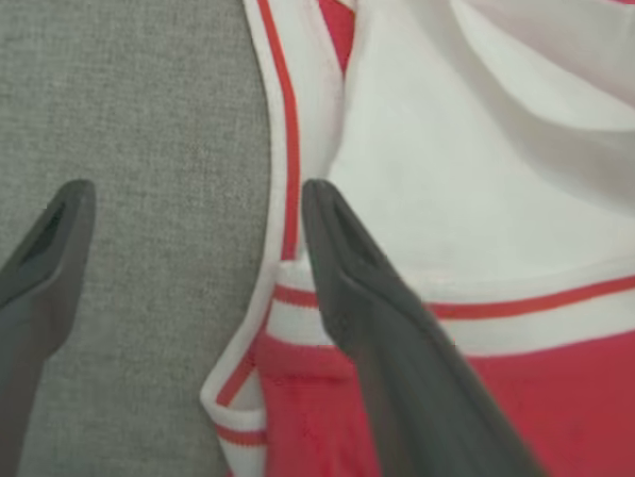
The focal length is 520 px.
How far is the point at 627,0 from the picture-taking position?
0.196 metres

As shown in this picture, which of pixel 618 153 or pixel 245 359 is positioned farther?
pixel 618 153

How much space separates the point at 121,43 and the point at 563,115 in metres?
0.124

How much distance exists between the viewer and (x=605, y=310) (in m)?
0.157

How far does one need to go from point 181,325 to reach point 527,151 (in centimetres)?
10.5

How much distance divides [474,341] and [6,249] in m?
0.118

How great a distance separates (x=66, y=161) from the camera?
12.9cm

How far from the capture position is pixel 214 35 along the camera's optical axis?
0.493 feet

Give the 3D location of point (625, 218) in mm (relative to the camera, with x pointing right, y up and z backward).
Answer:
(83, 7, -165)

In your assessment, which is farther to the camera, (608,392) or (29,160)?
(608,392)

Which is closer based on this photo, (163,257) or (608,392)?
(163,257)

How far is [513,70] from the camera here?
6.09 inches

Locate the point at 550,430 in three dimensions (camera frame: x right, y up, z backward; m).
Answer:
(0.056, -0.047, -0.152)

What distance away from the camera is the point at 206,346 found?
0.135 m

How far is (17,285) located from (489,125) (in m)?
0.131

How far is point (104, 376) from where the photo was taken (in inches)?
4.95

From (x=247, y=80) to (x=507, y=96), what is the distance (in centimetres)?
7.1

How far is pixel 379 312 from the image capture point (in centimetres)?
8.2

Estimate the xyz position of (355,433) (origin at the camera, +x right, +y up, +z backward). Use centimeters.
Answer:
(0.8, -4.6, -13.7)

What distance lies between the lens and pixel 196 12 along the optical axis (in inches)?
5.90

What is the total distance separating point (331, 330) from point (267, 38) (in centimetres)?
9.7
